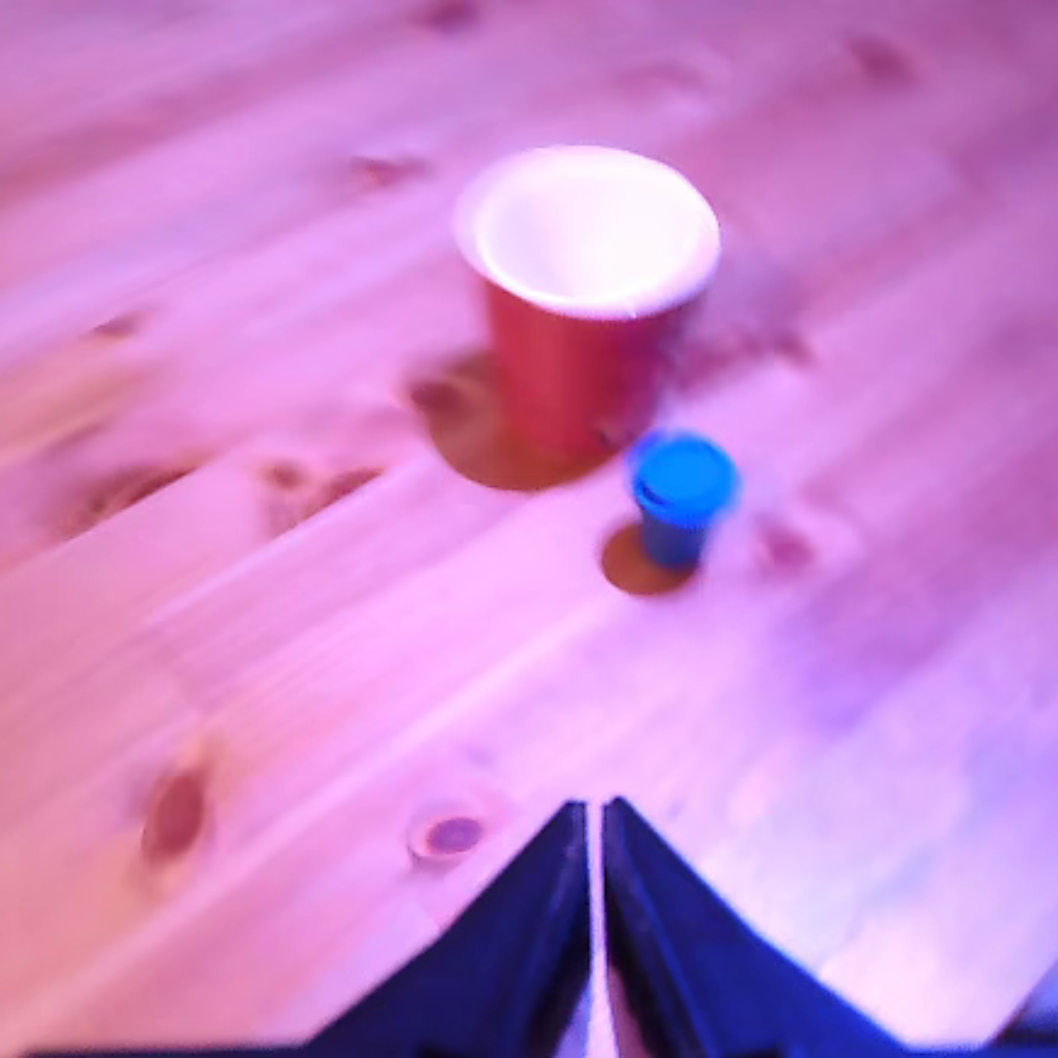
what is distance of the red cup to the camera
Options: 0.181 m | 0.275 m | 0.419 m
0.419 m
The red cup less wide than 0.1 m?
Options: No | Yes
Yes
